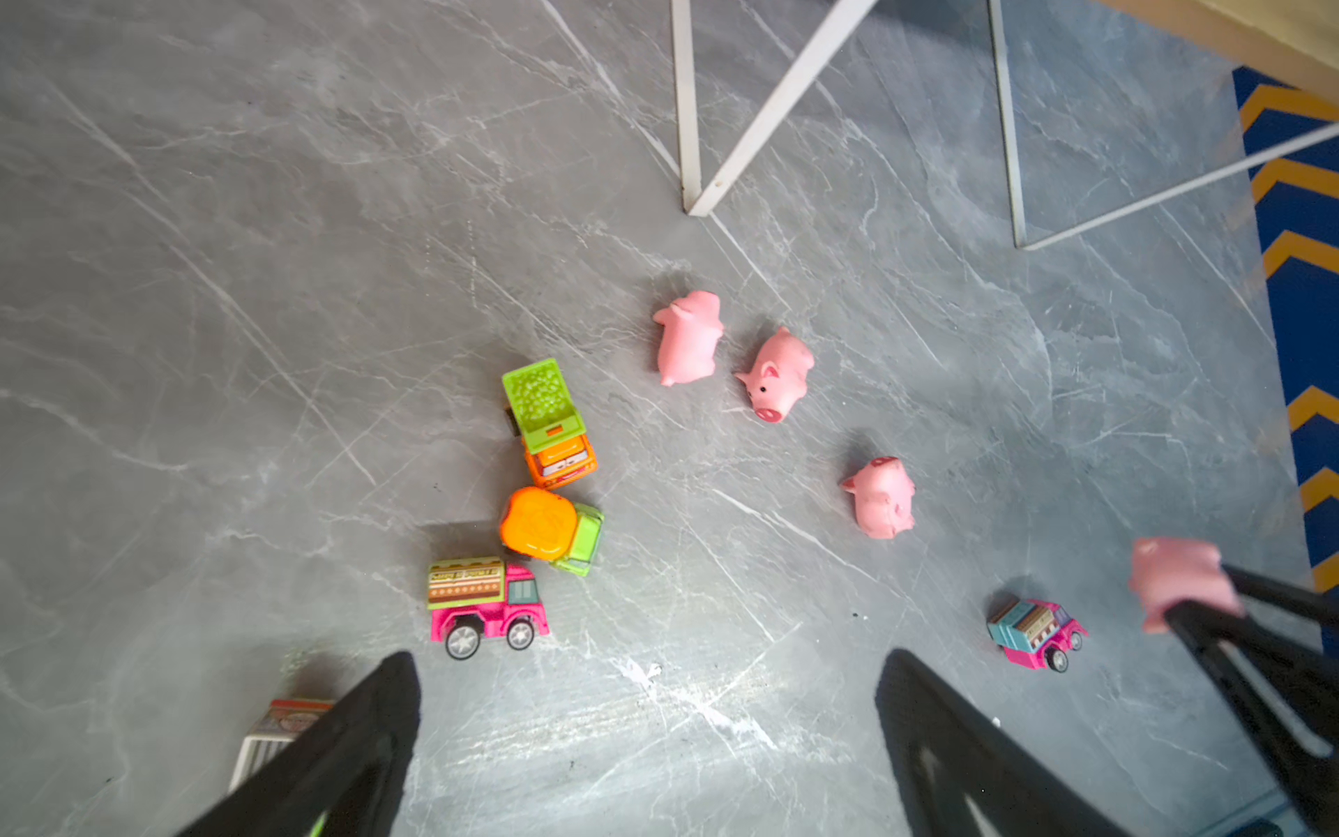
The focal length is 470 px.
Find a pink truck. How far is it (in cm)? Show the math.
Pixel: (481, 591)
Opposite edges: (432, 613), (538, 595)
Size in the image = sqrt((538 - 432)^2 + (613 - 595)^2) = 108 px
True size ≈ 4.2 cm
Depth = focal length * true size / size in the image = 470 * 4.2 / 108 = 18.3 cm
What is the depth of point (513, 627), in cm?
19.3
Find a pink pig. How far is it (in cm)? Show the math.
Pixel: (783, 364)
Opposite edges: (752, 403), (807, 347)
Size in the image = sqrt((807 - 752)^2 + (403 - 347)^2) = 78 px
True size ≈ 4.1 cm
Depth = focal length * true size / size in the image = 470 * 4.1 / 78 = 24.7 cm
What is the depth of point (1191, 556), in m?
0.198
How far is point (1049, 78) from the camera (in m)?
0.401
